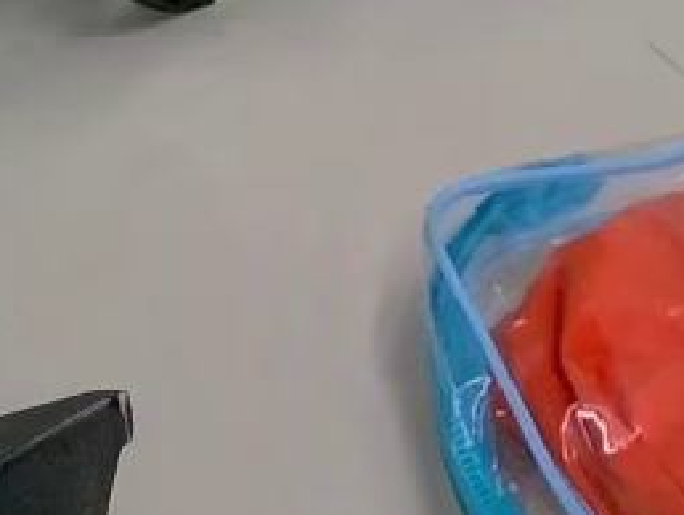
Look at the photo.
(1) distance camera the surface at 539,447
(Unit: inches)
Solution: Roughly 9.4 inches
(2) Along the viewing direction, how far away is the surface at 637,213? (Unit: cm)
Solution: Roughly 28.4 centimetres
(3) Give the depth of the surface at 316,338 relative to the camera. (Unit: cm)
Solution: Roughly 31.1 centimetres
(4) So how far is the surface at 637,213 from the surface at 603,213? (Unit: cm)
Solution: Roughly 3.4 centimetres
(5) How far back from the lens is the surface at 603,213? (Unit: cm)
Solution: Roughly 31.8 centimetres
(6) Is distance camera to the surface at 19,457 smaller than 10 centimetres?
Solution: Yes
